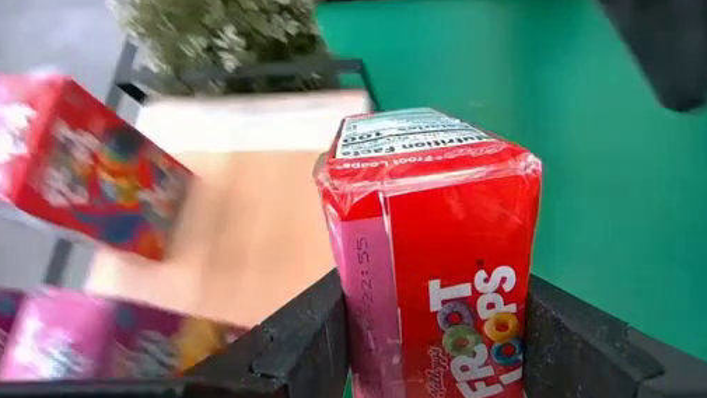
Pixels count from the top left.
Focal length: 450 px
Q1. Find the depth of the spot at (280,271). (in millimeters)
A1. I'd say 307mm.

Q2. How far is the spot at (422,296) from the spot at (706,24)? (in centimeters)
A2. ~14.2cm

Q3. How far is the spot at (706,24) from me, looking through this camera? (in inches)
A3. The depth is 5.6in.

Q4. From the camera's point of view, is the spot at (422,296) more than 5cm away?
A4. yes

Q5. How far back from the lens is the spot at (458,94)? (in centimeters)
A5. Around 48.5cm.

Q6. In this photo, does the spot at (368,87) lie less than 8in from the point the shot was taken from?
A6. no

